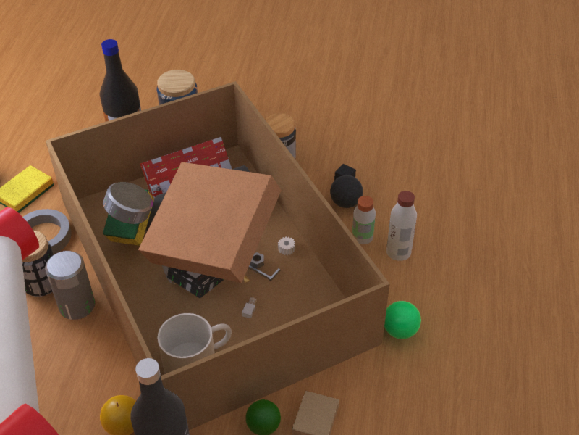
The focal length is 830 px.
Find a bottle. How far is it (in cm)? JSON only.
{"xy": [364, 220], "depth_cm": 158.3}
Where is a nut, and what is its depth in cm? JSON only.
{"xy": [258, 263], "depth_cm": 157.5}
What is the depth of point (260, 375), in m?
1.348
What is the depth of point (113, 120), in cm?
163.0
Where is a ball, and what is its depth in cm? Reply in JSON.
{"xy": [402, 320], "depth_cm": 143.3}
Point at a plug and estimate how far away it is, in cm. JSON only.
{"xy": [249, 308], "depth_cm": 150.9}
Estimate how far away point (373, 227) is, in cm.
160.9
